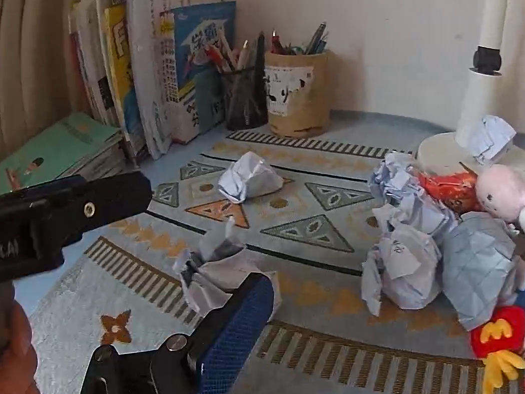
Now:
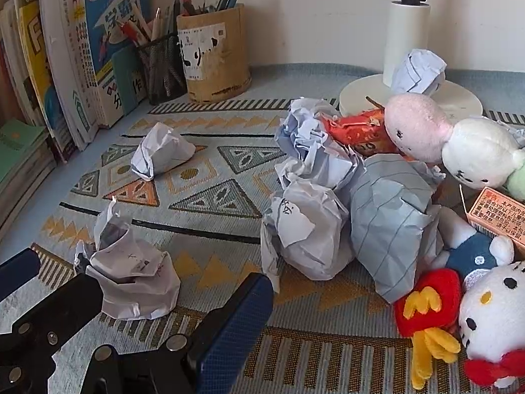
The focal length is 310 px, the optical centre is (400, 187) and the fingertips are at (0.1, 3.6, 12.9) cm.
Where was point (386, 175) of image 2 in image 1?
[481, 229]
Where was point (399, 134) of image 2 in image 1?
[489, 197]
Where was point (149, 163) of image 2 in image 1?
[241, 188]
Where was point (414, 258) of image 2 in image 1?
[496, 295]
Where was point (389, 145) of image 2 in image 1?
[472, 203]
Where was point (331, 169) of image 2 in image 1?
[424, 218]
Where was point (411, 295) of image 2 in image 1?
[486, 324]
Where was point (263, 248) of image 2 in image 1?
[368, 278]
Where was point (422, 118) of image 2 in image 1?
[510, 187]
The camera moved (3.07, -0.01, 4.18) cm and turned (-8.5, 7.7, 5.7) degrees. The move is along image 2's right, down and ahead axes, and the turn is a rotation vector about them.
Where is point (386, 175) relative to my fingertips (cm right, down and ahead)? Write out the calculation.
Same point in image 1: (481, 229)
Lens distortion: small
With the camera's turn undone = (481, 229) rotated by (8.5, -7.7, -5.7) degrees = (439, 176)
Parallax in x = 439 - 386 = 53 px
Pixels from centre = 439 - 400 = 39 px
Depth = (focal length × move right - pixels from centre × move ahead) / parallax = (310 × 3.07 - 39 × 4.18) / 53 = (951.7 - 163.02) / 53 = 788.68 / 53 = 14.9 cm
Right of the camera = (x - centre x) × depth / focal length = (386 - 400) × 14.9 / 310 = -0.7 cm
Down from the camera = (y - centre y) × depth / focal length = (175 - 187) × 14.9 / 310 = -0.6 cm
Offset = (right, down, depth) - fingertips = (-0.7, -0.6, 14.9) - (0.1, 3.6, 12.9) = (-0.8, -4.2, 2.0) cm
Between the fingers? no
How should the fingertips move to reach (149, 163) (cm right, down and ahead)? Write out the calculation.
Same point in image 1: (241, 188)
Lens distortion: too large to triangulate
Depth by eye ≈ 20.7 cm
Right of the camera ≈ -22.3 cm
Down from the camera ≈ -2.1 cm
Offset = (right, down, depth) - fingertips = (-22.3, -2.1, 20.7) - (0.1, 3.6, 12.9) = (-22.4, -5.7, 7.8) cm
Between the fingers? no
